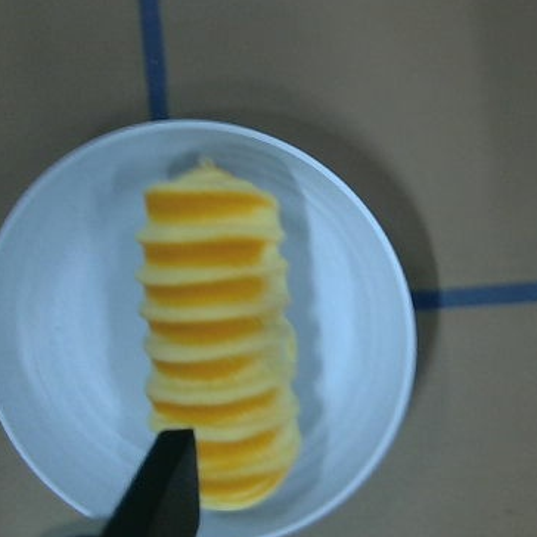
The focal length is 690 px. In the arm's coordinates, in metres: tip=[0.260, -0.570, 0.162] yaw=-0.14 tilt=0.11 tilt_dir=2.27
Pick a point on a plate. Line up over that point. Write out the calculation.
Plate: pixel (67, 365)
Going straight down, the gripper lands at: (404, 314)
Gap right in the picture ≈ -0.166 m
Gap up in the picture ≈ -0.029 m
Picture right, in the arm's axes = (cos(yaw), sin(yaw)) = (cos(-0.14), sin(-0.14)) = (0.990, -0.140)
Picture up, in the arm's axes = (-sin(yaw), cos(yaw)) = (0.140, 0.990)
Move = gap right * picture right + gap up * picture up = -0.166 * (0.990, -0.140) + (-0.029) * (0.140, 0.990) = (-0.168, -0.005) m
Goal = tip + move = (0.260, -0.570) + (-0.168, -0.005) = (0.092, -0.575) m
Distance to move = sqrt((-0.168)^2 + (-0.005)^2) = 0.168 m
Lined up before the move (within 0.02 m)? 0.168 >= 0.02, so no
